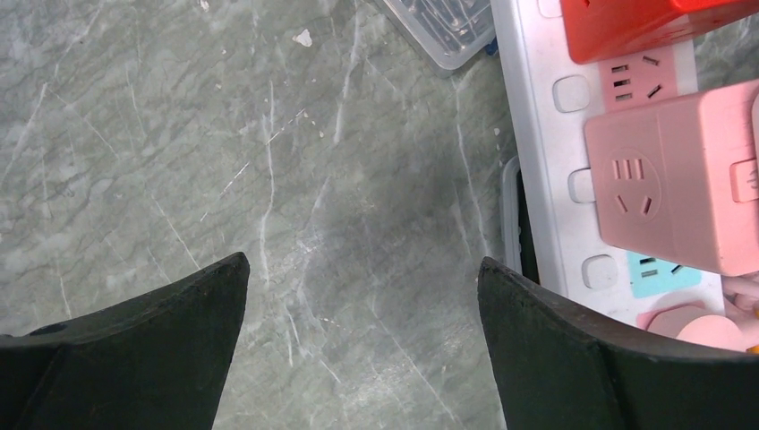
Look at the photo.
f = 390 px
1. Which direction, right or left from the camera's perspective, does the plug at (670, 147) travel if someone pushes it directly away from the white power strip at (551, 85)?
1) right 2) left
1
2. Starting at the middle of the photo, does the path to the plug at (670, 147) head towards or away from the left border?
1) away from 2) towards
1
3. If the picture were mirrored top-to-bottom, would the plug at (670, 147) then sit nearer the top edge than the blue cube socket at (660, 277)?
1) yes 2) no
2
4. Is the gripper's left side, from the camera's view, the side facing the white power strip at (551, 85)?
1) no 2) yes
1
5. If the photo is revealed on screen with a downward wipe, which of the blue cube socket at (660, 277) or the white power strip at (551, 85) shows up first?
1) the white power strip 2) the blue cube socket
1
